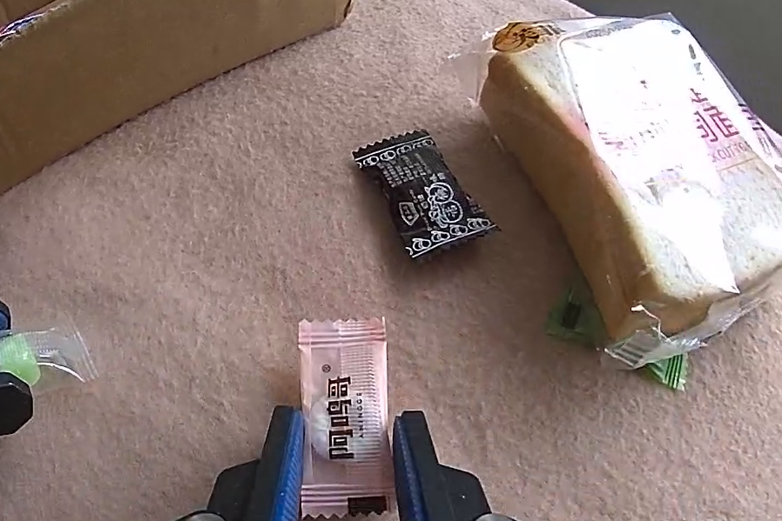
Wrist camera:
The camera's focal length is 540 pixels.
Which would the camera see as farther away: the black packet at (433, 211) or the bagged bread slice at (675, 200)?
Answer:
black packet
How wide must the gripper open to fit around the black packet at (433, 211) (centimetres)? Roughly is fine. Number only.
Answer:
2
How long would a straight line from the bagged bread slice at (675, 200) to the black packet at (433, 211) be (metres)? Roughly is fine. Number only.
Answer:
0.07
